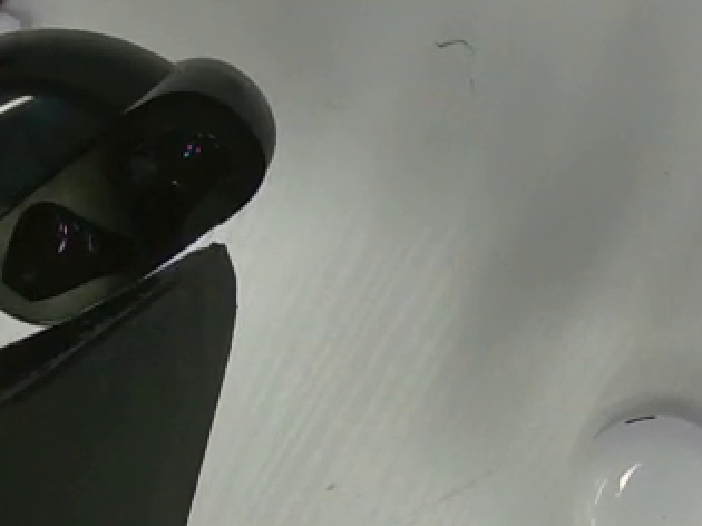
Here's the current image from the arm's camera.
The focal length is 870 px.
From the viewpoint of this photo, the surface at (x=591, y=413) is 0.26 metres away.
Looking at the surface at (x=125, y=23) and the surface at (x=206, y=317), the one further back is the surface at (x=125, y=23).
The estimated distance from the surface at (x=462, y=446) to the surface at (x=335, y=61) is 0.12 metres.
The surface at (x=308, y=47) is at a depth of 0.25 metres.
